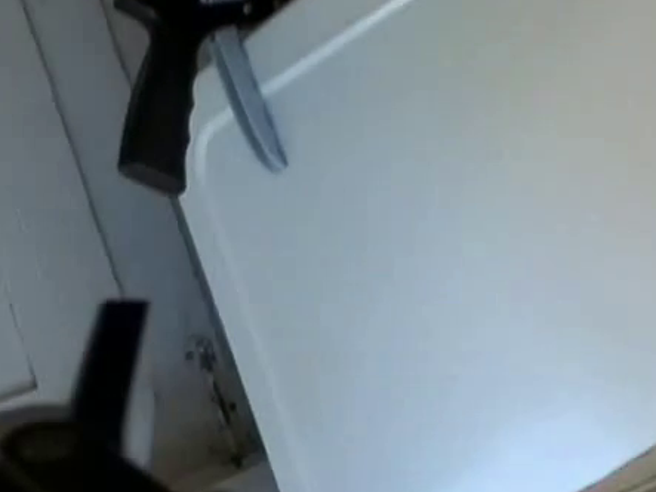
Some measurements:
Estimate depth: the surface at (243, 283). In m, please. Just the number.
0.754
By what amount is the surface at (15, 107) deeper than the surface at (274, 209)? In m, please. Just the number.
0.238
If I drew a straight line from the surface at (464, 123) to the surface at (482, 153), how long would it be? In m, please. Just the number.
0.018
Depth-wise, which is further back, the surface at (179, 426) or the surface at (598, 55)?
surface at (179, 426)
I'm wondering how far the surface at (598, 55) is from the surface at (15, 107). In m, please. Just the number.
0.599
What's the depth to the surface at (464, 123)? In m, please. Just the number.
0.571
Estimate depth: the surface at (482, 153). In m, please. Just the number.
0.567
